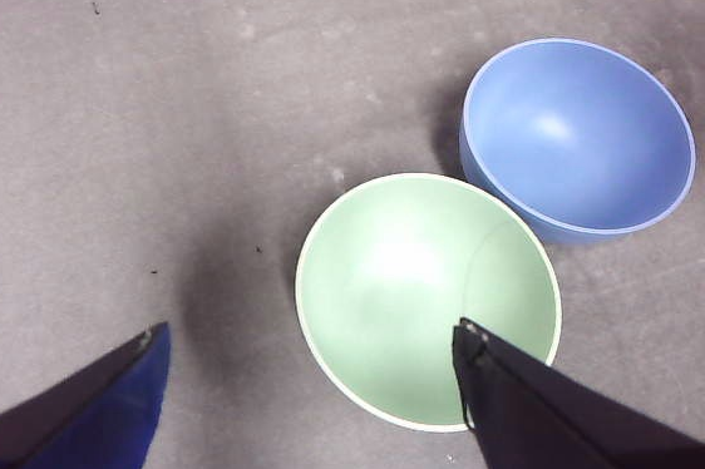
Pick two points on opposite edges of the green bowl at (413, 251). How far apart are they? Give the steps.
Physical size: about 14.8 cm
Opposite edges: (325, 371), (521, 222)
Size in pixels = sqrt((521 - 325)^2 + (371 - 222)^2) = 246 px
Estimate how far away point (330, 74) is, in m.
0.484
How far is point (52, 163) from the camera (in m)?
0.440
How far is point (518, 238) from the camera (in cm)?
34.6
